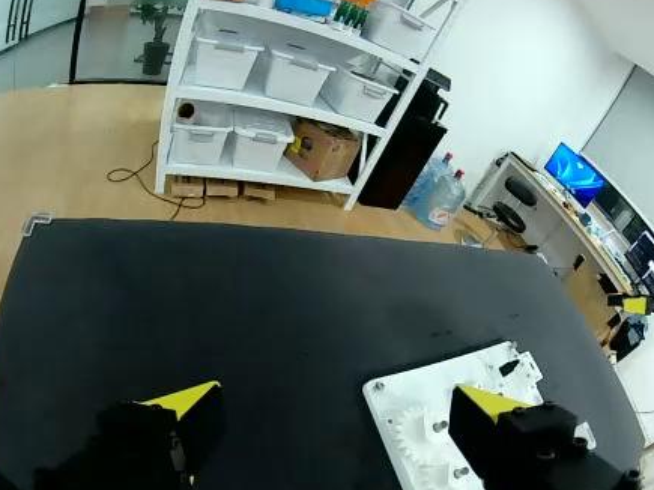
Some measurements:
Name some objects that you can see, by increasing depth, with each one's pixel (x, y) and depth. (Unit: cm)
1. white plastic bin: [224, 59]; 105.8 cm
2. white plastic bin: [388, 24]; 108.4 cm
3. white plastic bin: [295, 75]; 118.1 cm
4. white metal shelf: [253, 95]; 120.7 cm
5. white plastic bin: [200, 142]; 130.2 cm
6. white plastic bin: [360, 96]; 133.6 cm
7. white plastic bin: [262, 137]; 139.1 cm
8. cardboard box: [185, 187]; 139.7 cm
9. cardboard box: [214, 187]; 146.5 cm
10. cardboard box: [322, 151]; 154.6 cm
11. cardboard box: [259, 191]; 157.2 cm
12. white metal shelf: [286, 175]; 160.2 cm
13. black headrest: [514, 185]; 202.7 cm
14. computer monitor: [566, 166]; 233.8 cm
15. white desk: [554, 226]; 253.0 cm

